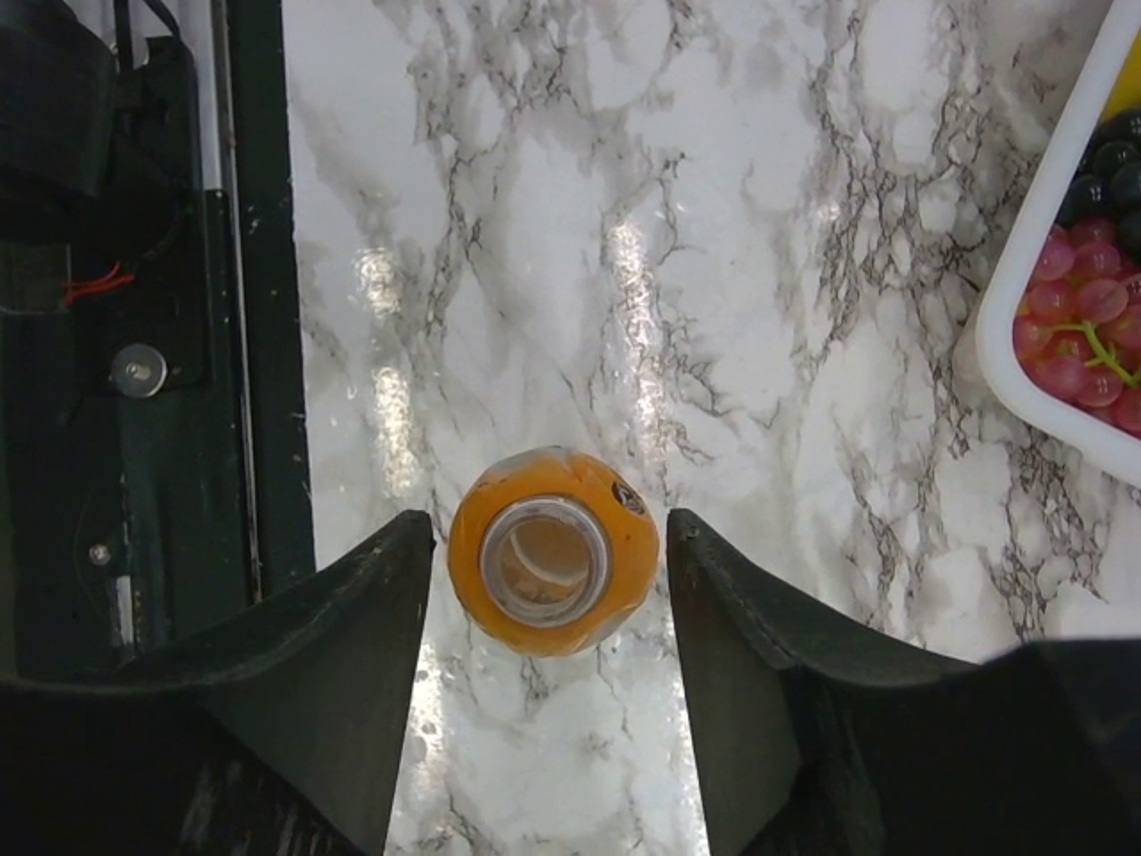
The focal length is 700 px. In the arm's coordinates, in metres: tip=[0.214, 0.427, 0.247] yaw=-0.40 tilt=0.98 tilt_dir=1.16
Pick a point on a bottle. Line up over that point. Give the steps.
Bottle: pixel (553, 543)
Spot straight below the gripper: (549, 521)
Offset right in the picture ≈ 0.001 m
Offset up in the picture ≈ -0.006 m
Picture right, in the arm's axes = (cos(yaw), sin(yaw)) = (cos(-0.40), sin(-0.40)) = (0.921, -0.389)
Picture up, in the arm's axes = (-sin(yaw), cos(yaw)) = (0.389, 0.921)
Move = offset right × picture right + offset up × picture up = 0.001 × (0.921, -0.389) + (-0.006) × (0.389, 0.921) = (-0.001, -0.006) m
Target = tip + move = (0.214, 0.427) + (-0.001, -0.006) = (0.213, 0.421) m
Length of the move = √((-0.001)² + (-0.006)²) = 0.006 m
Already lined up (within 0.02 m)? 0.006 < 0.02, so yes
